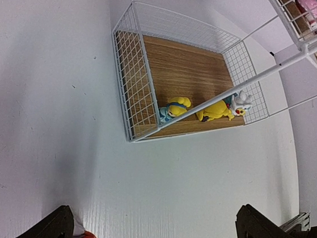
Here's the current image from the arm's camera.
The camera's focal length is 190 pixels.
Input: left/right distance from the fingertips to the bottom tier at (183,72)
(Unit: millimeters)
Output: right 53 millimeters
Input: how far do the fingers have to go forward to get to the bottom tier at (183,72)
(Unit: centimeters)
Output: 30.4 centimeters
